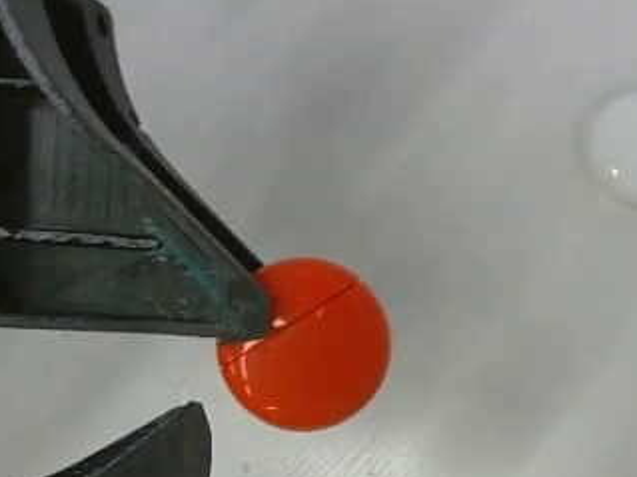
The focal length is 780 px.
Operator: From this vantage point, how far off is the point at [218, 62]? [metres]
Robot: 0.419 metres
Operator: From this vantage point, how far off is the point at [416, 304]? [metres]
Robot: 0.339 metres
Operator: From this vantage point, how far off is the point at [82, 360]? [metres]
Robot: 0.386 metres
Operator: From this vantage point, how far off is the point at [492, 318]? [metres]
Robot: 0.325 metres
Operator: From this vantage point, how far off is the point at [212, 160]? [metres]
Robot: 0.400 metres
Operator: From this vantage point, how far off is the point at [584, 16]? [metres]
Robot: 0.359 metres
